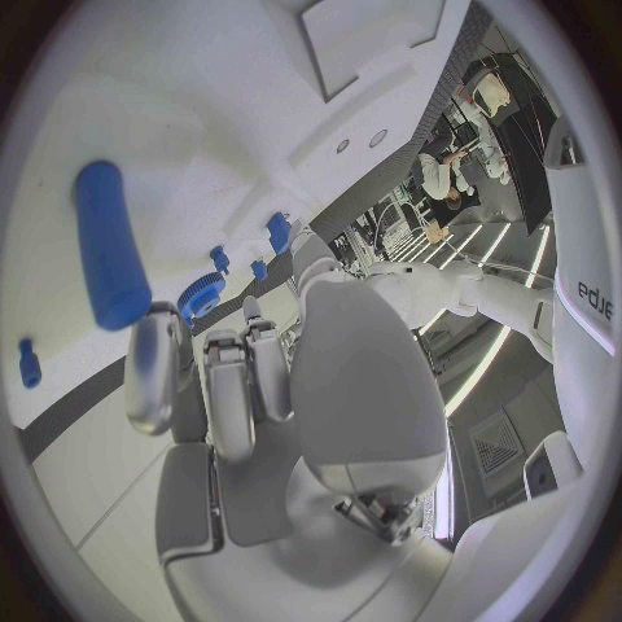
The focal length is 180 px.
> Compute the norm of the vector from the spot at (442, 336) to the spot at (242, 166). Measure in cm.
428.2
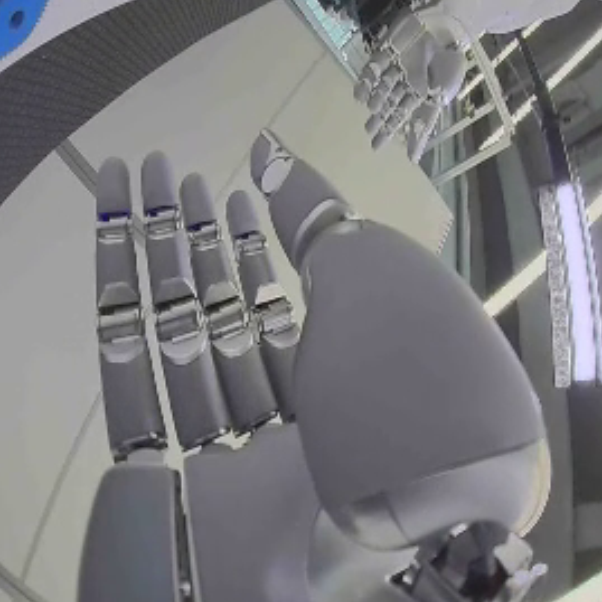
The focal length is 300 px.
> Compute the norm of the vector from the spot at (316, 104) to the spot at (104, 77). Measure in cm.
126.2
